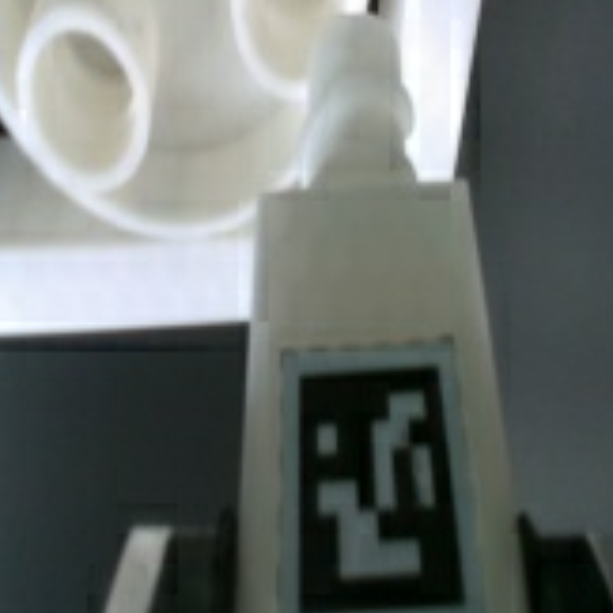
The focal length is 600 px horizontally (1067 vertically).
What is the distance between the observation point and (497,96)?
0.20 m

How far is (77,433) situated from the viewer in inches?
10.05

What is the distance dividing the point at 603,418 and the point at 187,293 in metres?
0.20

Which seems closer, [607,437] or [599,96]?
[599,96]

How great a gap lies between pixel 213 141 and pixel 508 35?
0.10 metres

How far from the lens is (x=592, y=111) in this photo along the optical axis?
0.20 m

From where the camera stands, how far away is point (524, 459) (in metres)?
0.29

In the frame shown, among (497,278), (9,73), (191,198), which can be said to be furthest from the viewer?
(497,278)

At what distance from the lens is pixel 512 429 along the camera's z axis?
277 millimetres

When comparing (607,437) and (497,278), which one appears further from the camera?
(607,437)

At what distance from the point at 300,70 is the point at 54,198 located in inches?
3.34

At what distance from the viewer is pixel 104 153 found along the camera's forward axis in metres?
0.17

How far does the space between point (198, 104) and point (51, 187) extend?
5.2 cm

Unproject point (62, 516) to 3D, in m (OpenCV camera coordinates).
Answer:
(-0.109, 0.053, 0.278)

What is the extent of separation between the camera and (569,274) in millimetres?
238

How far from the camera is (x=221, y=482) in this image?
277 mm

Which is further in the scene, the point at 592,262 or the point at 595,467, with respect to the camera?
the point at 595,467

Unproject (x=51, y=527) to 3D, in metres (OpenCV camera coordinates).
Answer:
(-0.115, 0.056, 0.281)

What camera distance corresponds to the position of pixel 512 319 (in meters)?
0.25

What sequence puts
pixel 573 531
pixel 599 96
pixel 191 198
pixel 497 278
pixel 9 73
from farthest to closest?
pixel 573 531, pixel 497 278, pixel 599 96, pixel 191 198, pixel 9 73

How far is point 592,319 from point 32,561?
0.26 meters

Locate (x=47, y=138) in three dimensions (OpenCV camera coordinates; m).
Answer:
(-0.068, -0.025, 0.160)
